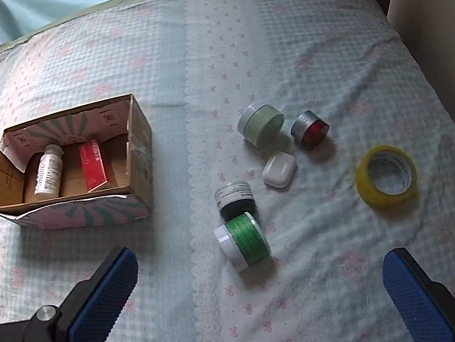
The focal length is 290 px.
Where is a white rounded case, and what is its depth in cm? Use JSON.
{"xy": [280, 169], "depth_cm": 45.8}
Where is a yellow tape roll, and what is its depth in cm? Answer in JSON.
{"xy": [387, 176], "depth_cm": 45.5}
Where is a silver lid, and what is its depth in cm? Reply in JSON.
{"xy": [304, 127], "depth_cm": 45.7}
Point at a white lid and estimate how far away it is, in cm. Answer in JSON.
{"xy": [228, 249], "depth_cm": 36.1}
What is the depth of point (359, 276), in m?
0.381
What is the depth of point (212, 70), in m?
0.568
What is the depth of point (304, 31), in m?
0.611
